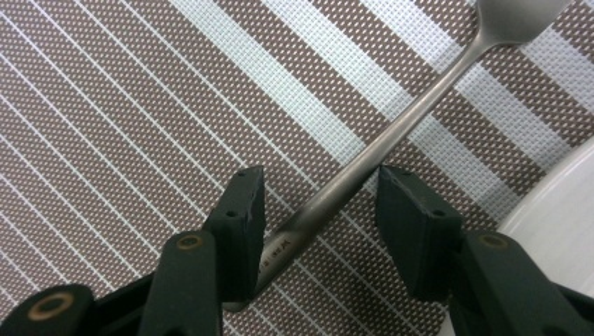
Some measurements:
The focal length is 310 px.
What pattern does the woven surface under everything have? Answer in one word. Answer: Striped
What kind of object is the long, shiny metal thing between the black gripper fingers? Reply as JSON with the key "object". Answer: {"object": "utensil"}
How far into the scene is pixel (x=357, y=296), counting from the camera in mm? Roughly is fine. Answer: about 117 mm
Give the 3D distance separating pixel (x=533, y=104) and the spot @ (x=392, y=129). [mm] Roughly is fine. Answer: about 48 mm
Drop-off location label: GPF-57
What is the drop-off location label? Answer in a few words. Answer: GPF-57
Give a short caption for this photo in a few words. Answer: Black gripper fingers reaching down at mealtime
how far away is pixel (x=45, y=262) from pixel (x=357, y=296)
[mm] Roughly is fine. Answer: about 135 mm
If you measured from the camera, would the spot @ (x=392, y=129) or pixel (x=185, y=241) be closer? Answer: pixel (x=185, y=241)
